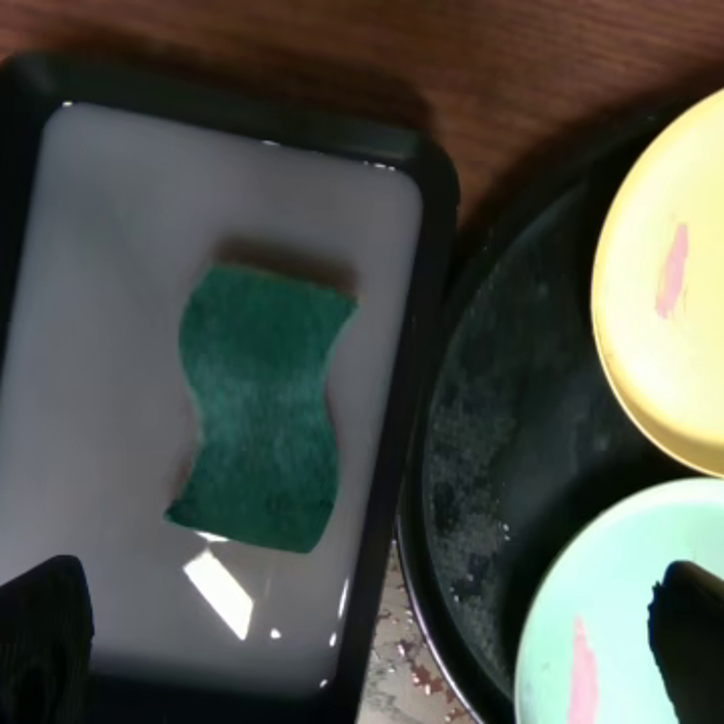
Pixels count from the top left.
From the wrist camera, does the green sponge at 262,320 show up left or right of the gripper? left
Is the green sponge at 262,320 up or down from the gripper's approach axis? down
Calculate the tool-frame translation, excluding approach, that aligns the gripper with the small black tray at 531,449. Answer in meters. 0.077 to the right and 0.104 down
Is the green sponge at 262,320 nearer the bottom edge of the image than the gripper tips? no
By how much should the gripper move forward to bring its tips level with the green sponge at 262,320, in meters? 0.177
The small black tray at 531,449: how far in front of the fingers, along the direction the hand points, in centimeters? 19.4
